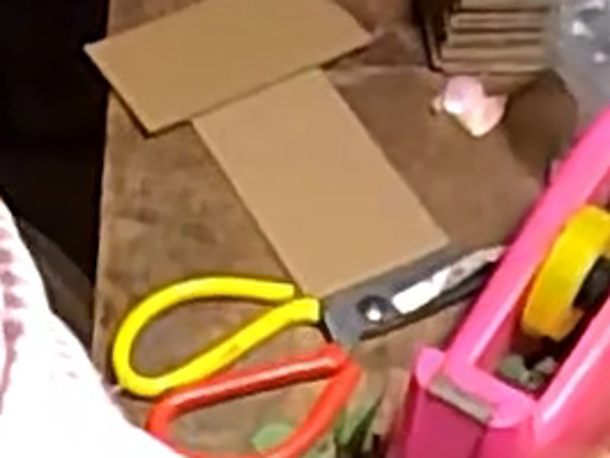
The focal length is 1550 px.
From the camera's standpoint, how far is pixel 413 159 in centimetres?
83.7

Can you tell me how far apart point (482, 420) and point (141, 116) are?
29.4cm

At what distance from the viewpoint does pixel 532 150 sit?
83.8 centimetres

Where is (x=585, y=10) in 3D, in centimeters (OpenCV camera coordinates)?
(13.0, -10.2, 75.6)

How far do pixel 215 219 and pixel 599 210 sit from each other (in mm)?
200

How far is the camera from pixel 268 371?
732 millimetres

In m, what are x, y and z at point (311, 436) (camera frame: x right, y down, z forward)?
(0.003, 0.095, 0.714)

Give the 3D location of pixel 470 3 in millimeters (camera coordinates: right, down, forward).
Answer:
(84, -116, 824)

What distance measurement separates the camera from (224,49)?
2.811ft

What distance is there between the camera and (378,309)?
74.6cm

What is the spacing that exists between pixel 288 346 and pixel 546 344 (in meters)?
0.124

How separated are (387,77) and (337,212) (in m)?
0.101

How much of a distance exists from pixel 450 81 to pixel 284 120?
8.9cm

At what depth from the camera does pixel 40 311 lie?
33.4 centimetres

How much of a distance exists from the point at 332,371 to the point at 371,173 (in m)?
0.128

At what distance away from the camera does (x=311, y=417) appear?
0.718m

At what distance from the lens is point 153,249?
0.775 meters

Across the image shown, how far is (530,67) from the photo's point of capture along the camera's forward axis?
0.844m
